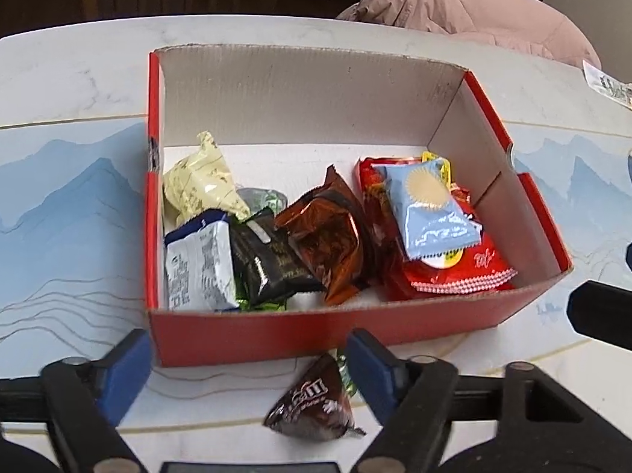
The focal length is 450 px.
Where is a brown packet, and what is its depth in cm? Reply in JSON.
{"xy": [326, 227], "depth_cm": 32.5}
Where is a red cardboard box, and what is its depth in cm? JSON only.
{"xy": [262, 102], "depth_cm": 37.4}
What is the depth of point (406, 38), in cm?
56.5
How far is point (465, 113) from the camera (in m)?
0.367
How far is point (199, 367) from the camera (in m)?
0.301
